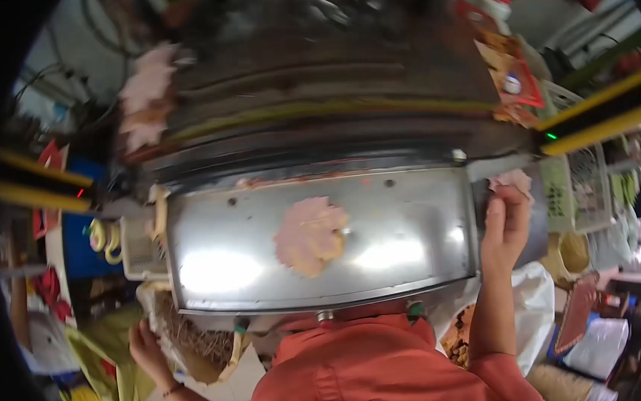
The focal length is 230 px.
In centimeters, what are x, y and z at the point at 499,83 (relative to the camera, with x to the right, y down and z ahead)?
(29.1, -20.3, 26.4)

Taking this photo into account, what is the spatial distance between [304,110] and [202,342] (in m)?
0.59

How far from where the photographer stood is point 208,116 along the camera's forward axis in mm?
203

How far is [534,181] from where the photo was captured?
1.047ft

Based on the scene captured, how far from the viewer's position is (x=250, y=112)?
209 millimetres

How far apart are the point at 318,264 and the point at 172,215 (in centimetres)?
27.7

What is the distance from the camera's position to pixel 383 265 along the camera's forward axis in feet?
1.12

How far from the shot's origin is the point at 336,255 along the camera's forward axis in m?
0.31

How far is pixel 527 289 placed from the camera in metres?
0.46

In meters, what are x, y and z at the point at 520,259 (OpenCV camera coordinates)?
(0.432, 0.126, 0.351)

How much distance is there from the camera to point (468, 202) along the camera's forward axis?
1.074ft

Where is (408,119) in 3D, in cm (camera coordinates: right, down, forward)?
(10.1, -9.6, 24.5)

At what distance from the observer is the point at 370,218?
34.9 centimetres

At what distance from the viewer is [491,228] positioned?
0.21 metres
